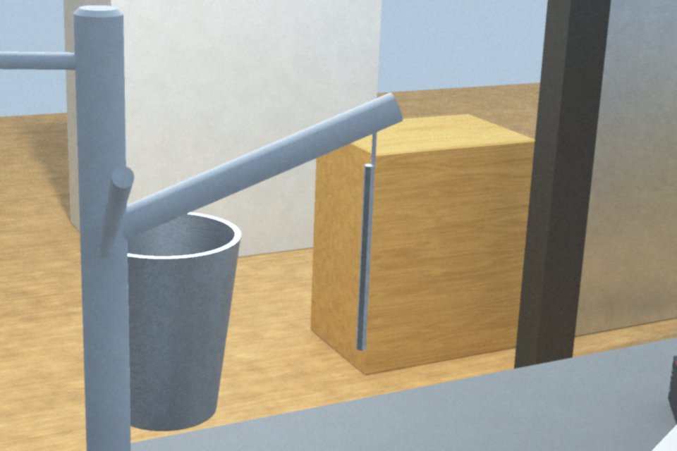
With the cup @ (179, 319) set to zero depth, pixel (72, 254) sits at 2.8 m.
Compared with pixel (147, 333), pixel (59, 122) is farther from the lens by 4.3 m.
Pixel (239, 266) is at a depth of 3.3 m.
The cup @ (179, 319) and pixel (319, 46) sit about 2.8 m from each other.
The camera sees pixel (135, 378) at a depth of 0.6 m.
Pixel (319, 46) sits 3.3 m from the camera.
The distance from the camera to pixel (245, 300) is 3.0 m.
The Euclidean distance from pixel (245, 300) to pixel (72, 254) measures 0.6 m.
